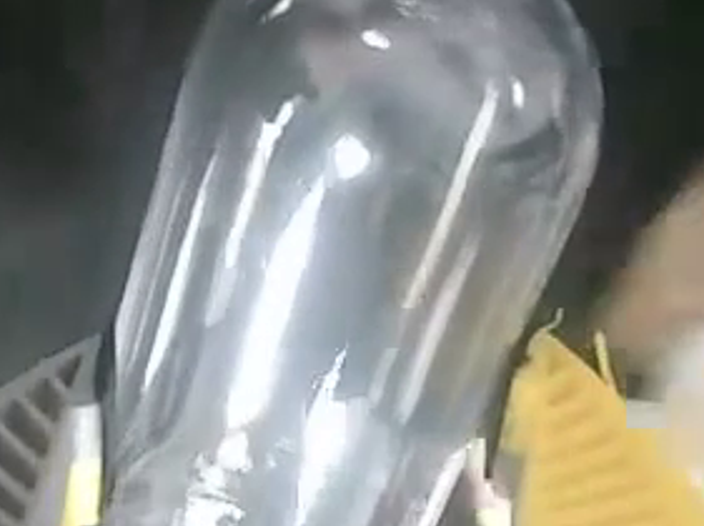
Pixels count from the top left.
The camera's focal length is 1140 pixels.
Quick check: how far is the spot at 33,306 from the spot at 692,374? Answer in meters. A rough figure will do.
0.10 meters.
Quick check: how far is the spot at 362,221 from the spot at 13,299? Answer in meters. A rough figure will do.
0.07 meters.
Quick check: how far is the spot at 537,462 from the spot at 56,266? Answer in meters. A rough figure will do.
0.07 meters.
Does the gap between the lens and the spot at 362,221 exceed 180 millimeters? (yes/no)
No.
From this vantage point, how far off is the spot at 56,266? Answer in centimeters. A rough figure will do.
15 centimeters.
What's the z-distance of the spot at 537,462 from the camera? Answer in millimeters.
114 millimeters.
